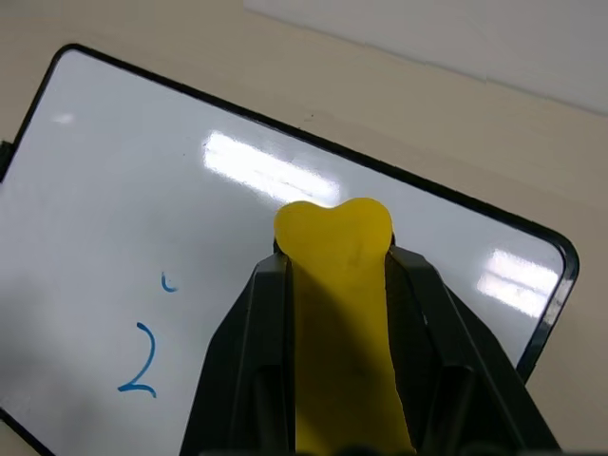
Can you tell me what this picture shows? A yellow piece with a two-lobed top sits between black gripper fingers in front of a black-framed whiteboard that has a few blue marks on it.
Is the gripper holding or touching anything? It appears to be holding a yellow object with a rounded, two-lobed top between its black fingers.
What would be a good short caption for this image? Gripper over a whiteboard with blue marks
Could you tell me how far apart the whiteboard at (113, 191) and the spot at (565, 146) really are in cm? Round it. 21
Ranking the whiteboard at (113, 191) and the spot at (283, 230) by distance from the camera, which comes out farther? whiteboard at (113, 191)
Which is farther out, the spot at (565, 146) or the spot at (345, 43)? spot at (345, 43)
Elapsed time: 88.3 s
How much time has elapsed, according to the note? 88.3 s
